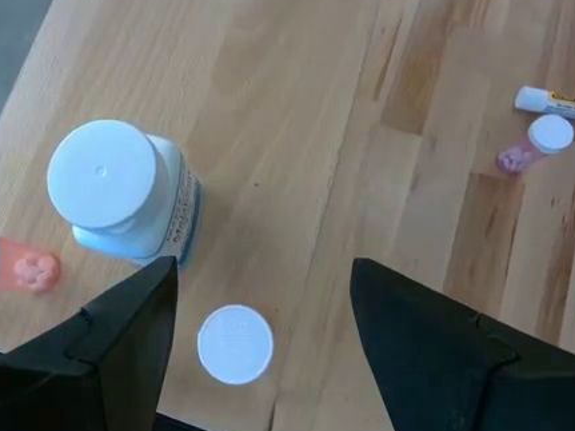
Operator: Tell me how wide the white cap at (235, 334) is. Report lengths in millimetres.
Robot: 26 mm
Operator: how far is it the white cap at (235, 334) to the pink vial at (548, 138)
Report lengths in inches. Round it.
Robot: 11 in
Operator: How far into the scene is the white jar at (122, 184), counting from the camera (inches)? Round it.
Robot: 6 in
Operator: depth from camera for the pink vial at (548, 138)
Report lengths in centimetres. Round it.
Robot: 30 cm
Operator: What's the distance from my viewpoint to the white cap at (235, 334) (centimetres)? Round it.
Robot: 15 cm
